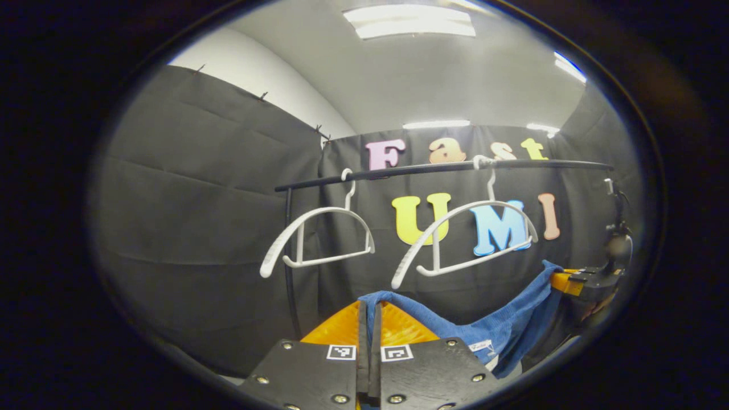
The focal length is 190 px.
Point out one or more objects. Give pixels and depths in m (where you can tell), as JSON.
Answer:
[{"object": "black rail", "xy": [433, 168], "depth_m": 0.334}, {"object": "black rack post", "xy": [289, 256]}, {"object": "blue ribbed garment", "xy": [484, 330]}]

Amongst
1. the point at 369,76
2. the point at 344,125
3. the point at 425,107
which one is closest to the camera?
the point at 369,76

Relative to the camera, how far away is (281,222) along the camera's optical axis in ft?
3.34

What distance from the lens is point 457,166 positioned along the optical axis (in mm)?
314

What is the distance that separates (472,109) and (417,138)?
194.5 cm

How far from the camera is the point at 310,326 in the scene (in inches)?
34.89

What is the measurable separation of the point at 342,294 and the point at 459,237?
0.76 metres

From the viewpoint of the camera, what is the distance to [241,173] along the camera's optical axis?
812mm

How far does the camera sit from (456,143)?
3.686 feet

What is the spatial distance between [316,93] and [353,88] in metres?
0.55

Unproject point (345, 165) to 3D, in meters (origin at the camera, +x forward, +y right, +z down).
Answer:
(1.365, -0.141, -0.366)

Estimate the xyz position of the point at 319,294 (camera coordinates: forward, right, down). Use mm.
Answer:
(1036, -289, 640)

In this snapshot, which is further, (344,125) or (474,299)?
(344,125)

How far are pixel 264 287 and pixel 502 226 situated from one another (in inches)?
53.53

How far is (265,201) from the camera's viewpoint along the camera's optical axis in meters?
0.94

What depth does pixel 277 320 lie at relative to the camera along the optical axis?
30.57 inches

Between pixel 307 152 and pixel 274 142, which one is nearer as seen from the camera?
pixel 274 142

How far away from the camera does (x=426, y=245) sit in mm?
900
